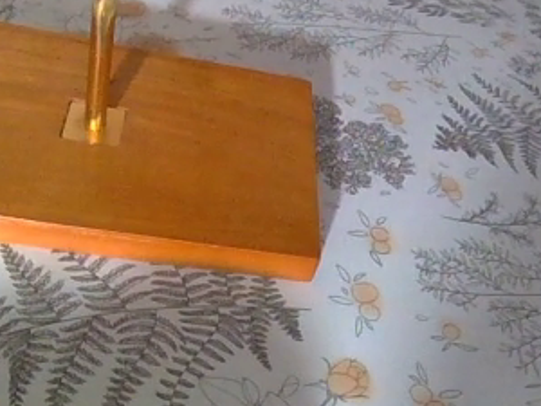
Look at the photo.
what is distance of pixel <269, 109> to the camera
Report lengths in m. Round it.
approx. 0.36 metres
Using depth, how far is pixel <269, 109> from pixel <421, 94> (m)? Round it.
approx. 0.12 metres
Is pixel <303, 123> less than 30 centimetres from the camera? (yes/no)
no
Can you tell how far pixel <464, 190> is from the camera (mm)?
approx. 382 millimetres
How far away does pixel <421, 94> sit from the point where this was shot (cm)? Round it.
approx. 43 centimetres
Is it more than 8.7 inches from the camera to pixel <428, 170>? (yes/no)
yes
